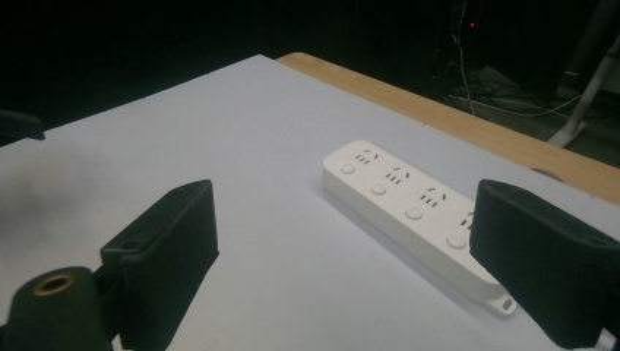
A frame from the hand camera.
[request] At what distance from the camera does the spot at (376, 22) appear?
1. 585.8 cm 2. 142.9 cm 3. 289.4 cm
[reply] 2
[request] What depth would a depth sensor at the camera report for the spot at (301, 16)?
1. 171.1 cm 2. 103.0 cm 3. 284.4 cm
[reply] 2
[request] What's the distance to the spot at (598, 130) from the camera position?
1. 83.5 cm 2. 150.1 cm
[reply] 2
[request] What's the distance to the spot at (572, 277) from the camera position?
1. 3.6 cm 2. 6.6 cm
[reply] 2
[request] Can you tell how far the spot at (518, 91) is from the camera?
1. 181.5 cm 2. 318.7 cm 3. 103.3 cm
[reply] 1
